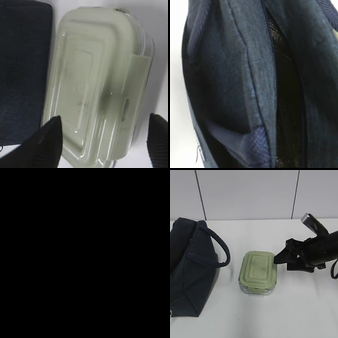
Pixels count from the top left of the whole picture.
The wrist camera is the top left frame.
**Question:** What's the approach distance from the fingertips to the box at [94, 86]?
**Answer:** 2.0 inches.

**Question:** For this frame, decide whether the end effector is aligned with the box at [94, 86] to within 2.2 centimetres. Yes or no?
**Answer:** Yes.

